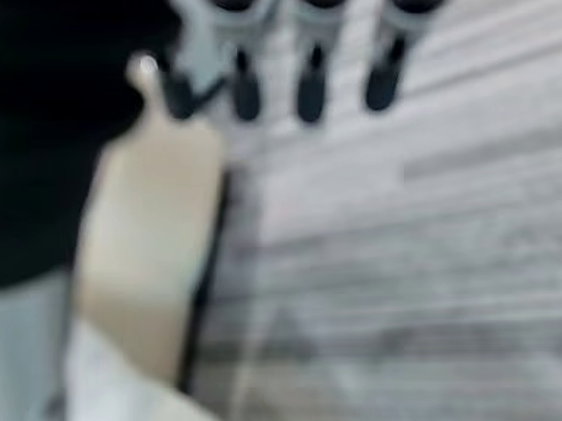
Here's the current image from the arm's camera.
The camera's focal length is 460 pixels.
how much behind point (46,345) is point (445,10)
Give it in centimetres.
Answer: 52.4
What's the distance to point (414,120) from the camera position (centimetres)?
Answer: 54.1
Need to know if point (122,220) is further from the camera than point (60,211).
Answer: Yes.
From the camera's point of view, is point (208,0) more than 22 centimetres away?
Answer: No.
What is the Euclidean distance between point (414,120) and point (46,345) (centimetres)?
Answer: 51.1
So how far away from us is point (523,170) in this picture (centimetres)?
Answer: 43.8
